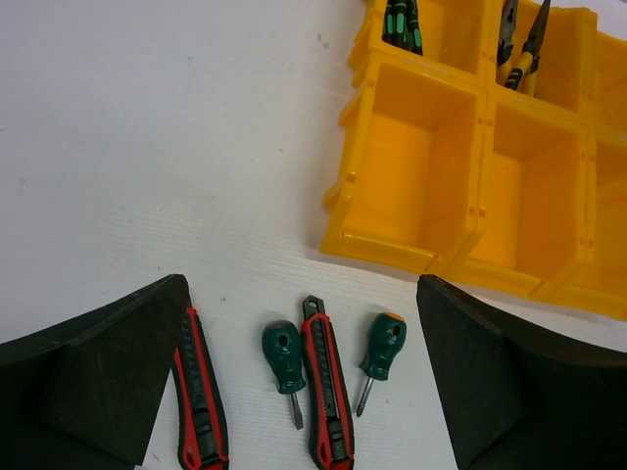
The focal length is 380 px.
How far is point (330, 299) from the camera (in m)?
0.363
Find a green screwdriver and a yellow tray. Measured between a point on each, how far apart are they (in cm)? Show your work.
Green screwdriver: pixel (281, 343), depth: about 31.7 cm
Yellow tray: pixel (473, 181), depth: about 33.3 cm
Difference across the image: about 21.5 cm
Depth difference = 33.3 - 31.7 = 1.6 cm
Straight-line distance = sqrt(difference across the image^2 + depth difference^2) = sqrt(21.5^2 + 1.6^2) = 21.6 cm
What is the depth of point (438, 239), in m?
0.358
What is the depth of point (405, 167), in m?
0.403
